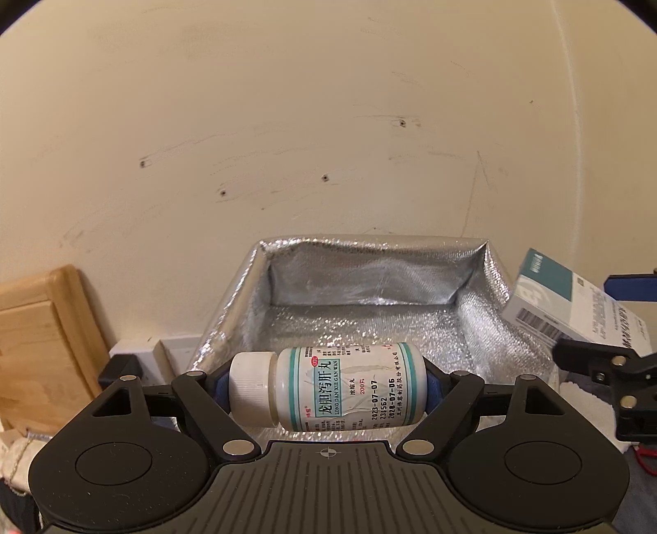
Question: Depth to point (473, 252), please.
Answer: 32.9cm

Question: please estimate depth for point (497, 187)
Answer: 36.2cm

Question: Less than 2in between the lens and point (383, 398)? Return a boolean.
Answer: false

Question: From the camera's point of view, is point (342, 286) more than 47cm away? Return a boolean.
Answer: false

